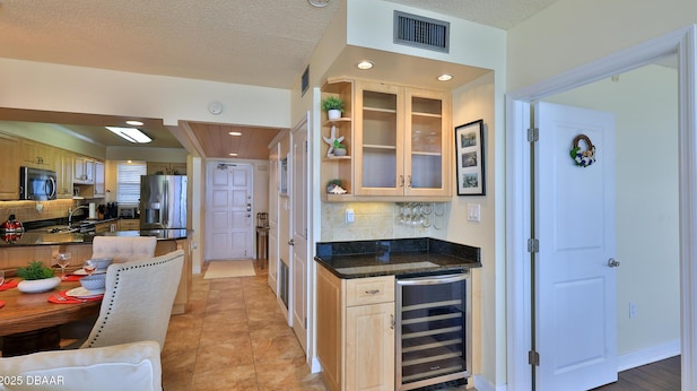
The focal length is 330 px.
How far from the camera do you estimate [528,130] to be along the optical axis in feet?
7.20

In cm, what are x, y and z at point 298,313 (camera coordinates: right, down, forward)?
(-47, 112, 313)

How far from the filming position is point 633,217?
103 inches

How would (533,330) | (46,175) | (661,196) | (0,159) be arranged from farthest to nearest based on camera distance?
(46,175)
(0,159)
(661,196)
(533,330)

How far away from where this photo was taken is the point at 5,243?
316cm

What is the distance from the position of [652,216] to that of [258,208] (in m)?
6.42

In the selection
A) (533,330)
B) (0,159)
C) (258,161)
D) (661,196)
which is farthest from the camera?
(258,161)

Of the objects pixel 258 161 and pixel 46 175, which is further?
pixel 258 161

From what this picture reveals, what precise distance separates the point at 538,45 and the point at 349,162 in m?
1.39

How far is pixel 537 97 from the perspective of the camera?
210 cm

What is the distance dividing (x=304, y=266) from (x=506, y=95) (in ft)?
6.63

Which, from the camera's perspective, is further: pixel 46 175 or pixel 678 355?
pixel 46 175

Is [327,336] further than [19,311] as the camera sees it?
Yes

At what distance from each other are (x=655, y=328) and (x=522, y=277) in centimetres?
161

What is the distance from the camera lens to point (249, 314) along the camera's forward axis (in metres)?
3.82

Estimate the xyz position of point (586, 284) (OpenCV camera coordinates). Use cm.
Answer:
(166, 62, 230)

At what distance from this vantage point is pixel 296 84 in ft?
10.4

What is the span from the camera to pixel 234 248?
7.13 meters

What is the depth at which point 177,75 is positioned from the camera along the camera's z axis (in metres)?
3.05

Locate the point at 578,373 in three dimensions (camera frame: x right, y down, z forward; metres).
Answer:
(1.58, 1.22, 2.27)

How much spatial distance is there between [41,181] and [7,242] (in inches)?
66.2

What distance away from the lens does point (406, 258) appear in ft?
8.32

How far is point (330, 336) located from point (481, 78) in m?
2.07
